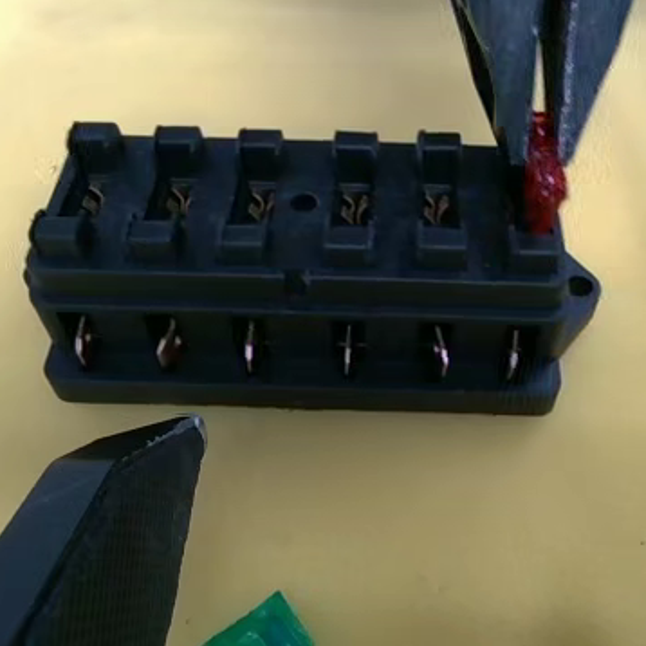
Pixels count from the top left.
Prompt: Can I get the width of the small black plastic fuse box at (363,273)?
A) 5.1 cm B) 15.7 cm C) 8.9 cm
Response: A

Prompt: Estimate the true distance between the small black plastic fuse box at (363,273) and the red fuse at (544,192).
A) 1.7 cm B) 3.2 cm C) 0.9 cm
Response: B

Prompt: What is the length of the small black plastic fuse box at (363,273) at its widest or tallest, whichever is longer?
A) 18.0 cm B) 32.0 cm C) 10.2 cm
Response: C

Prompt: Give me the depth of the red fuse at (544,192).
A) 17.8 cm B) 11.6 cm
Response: B

